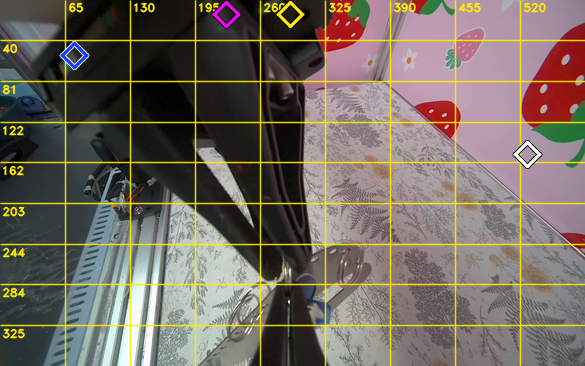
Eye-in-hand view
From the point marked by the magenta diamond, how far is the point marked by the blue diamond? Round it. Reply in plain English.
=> approx 5 cm
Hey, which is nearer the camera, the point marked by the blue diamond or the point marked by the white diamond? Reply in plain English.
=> the point marked by the blue diamond
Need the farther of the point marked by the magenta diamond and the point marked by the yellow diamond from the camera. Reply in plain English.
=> The point marked by the yellow diamond is the farther one.
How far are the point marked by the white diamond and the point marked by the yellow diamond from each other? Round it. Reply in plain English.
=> approx 63 cm
